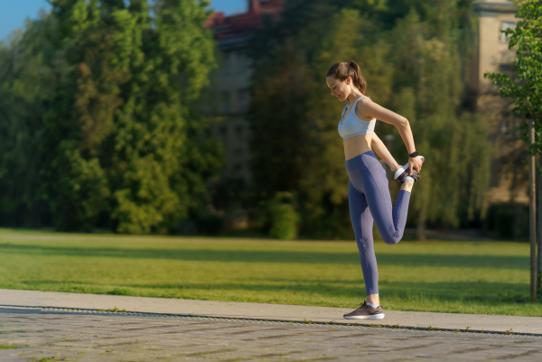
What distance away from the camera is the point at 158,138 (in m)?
50.0

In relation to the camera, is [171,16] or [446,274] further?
[171,16]

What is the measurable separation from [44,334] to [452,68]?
147ft

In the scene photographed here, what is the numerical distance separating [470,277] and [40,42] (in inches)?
1758

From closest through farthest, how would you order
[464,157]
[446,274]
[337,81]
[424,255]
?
[337,81] → [446,274] → [424,255] → [464,157]

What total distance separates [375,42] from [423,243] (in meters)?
14.5

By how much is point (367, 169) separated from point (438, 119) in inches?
1656

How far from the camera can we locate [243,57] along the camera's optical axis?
68.1m

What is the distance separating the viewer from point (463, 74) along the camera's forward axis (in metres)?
50.3

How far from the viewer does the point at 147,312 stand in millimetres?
7984

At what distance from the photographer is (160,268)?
19.5 metres

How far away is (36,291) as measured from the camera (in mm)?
10508

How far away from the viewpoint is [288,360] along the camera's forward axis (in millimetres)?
5078

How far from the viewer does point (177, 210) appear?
169ft

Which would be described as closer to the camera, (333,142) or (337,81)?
(337,81)

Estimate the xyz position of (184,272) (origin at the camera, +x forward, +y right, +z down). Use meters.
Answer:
(17.98, -2.03, 2.16)

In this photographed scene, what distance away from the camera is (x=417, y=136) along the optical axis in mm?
47875

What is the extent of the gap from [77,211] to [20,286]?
40493 mm

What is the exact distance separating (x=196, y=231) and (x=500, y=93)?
4719cm

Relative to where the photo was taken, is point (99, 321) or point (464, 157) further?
point (464, 157)

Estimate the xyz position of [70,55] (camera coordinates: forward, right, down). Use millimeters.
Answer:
(51688, -13538, -8465)

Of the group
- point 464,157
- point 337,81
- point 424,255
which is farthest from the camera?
point 464,157

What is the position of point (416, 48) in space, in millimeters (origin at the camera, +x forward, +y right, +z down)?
(49531, 9459, -8581)
